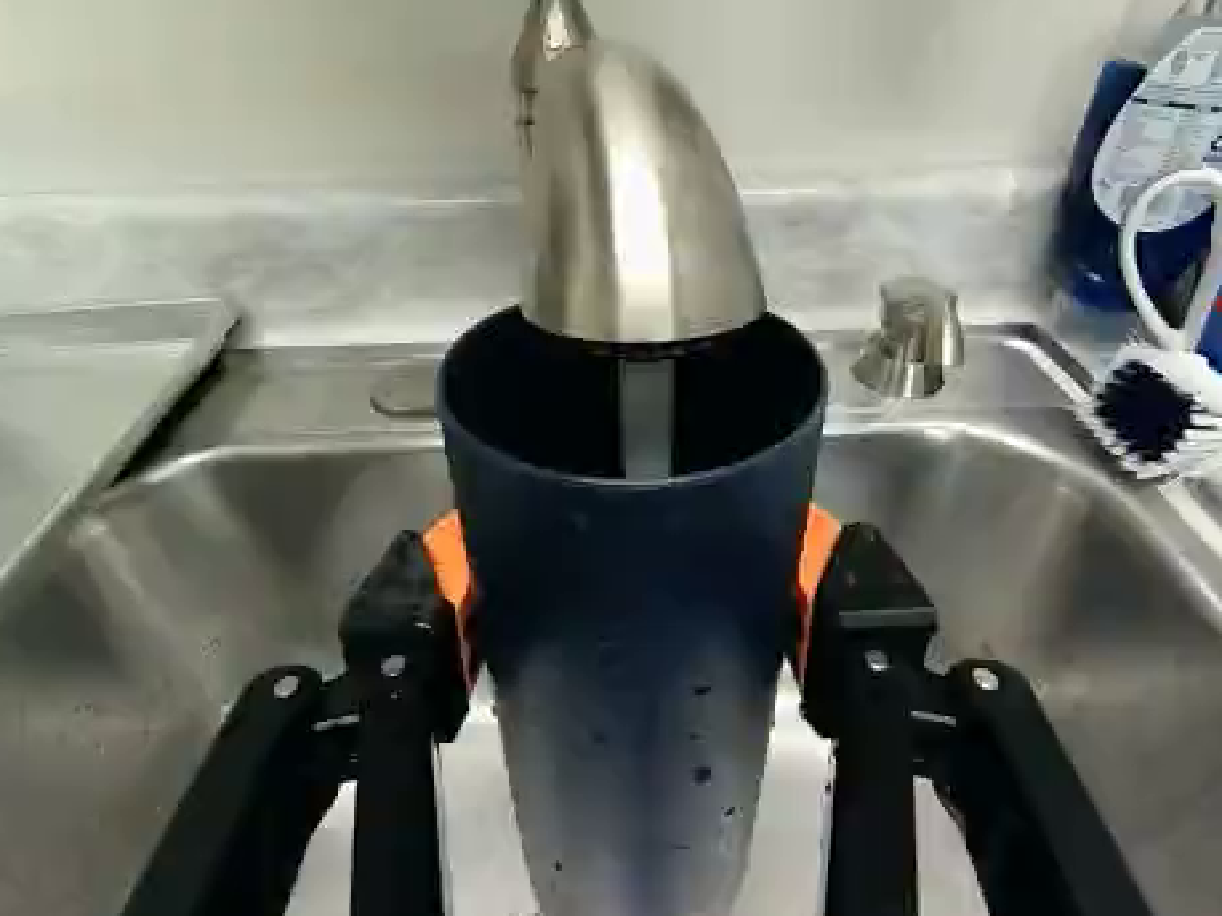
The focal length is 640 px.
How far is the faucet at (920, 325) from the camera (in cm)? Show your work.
Real size ≈ 6.8 cm
Edge pixels: (896, 398), (934, 284)
Size in the image = √((934 − 896)² + (398 − 284)²) = 120 px
Depth = focal length × real size / size in the image = 640 × 6.8 / 120 = 36.3 cm
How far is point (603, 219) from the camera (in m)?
0.13
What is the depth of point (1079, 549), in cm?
32.5
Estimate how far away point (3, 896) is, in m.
0.26
